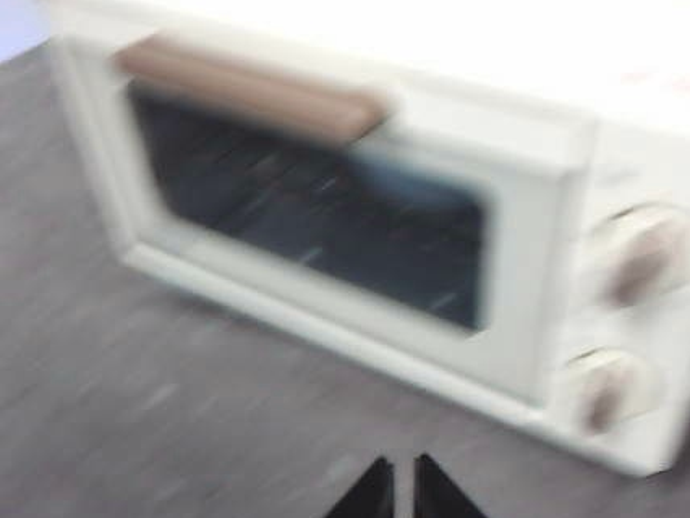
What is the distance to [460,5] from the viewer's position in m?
0.317

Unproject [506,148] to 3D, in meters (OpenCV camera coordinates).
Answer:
(0.062, -0.042, 0.278)

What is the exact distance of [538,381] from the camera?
1.130 feet

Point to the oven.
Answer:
(421, 195)

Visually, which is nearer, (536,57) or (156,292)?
(536,57)

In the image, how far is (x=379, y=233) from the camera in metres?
0.354

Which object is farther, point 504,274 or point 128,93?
point 128,93

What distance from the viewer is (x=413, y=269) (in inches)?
13.93

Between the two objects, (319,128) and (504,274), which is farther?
(504,274)

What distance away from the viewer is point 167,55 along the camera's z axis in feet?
1.103

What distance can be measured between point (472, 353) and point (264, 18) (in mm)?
184

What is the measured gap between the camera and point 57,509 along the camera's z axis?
383 mm

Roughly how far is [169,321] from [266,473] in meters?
0.143

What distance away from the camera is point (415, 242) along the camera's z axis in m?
0.343

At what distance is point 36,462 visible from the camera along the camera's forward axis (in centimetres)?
40.8

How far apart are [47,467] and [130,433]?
1.75 inches

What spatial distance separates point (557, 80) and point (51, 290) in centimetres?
39.1

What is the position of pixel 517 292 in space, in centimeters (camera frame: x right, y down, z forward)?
(7.7, 1.5, 32.0)
